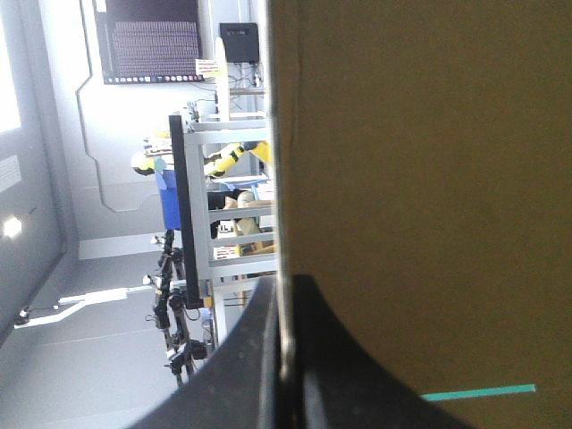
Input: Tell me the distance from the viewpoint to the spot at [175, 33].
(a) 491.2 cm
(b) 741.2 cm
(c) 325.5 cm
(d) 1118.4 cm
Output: a
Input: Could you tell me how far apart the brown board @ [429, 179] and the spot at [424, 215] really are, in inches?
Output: 0.5 in
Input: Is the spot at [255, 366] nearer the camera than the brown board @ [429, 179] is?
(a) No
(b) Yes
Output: b
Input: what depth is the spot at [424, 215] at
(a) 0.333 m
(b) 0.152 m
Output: b
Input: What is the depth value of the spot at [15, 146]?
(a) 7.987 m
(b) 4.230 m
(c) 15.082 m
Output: b
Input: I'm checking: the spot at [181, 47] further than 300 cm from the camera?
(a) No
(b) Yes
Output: b
